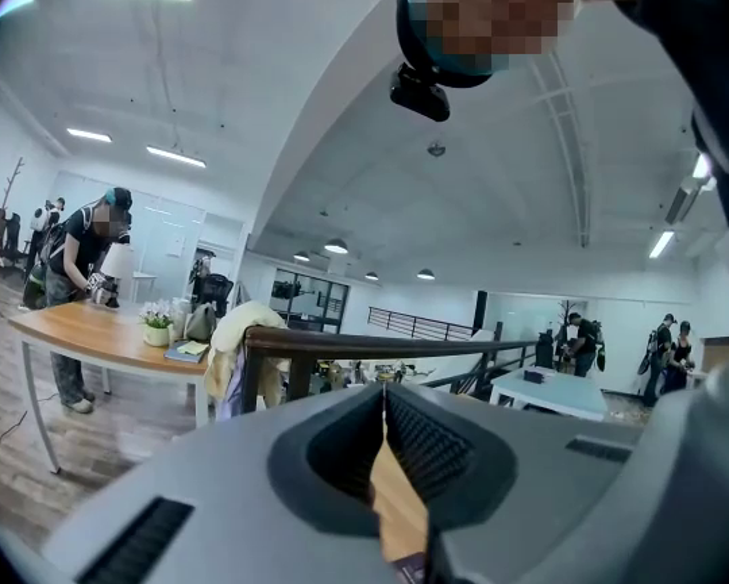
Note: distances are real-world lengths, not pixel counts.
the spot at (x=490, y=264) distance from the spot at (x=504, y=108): 4.07 m
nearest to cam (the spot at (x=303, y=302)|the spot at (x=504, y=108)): the spot at (x=504, y=108)
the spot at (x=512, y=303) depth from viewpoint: 4.75 m
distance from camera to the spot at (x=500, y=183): 2.52 m
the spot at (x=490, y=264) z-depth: 4.77 m
